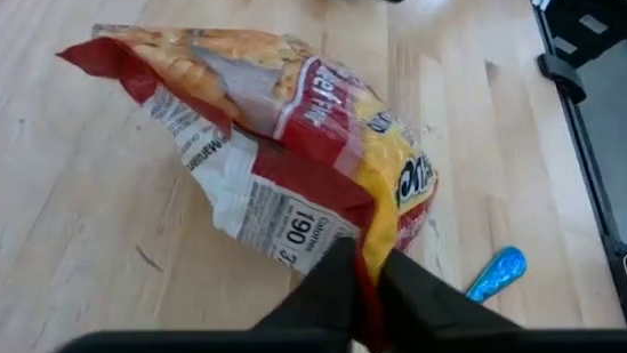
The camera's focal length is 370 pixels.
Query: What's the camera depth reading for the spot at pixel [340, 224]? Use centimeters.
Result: about 9.7 cm
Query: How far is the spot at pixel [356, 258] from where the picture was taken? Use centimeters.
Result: about 8.8 cm
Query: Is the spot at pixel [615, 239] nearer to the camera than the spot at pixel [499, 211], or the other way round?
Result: the spot at pixel [499, 211]
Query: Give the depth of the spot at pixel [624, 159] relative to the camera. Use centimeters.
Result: about 221.8 cm
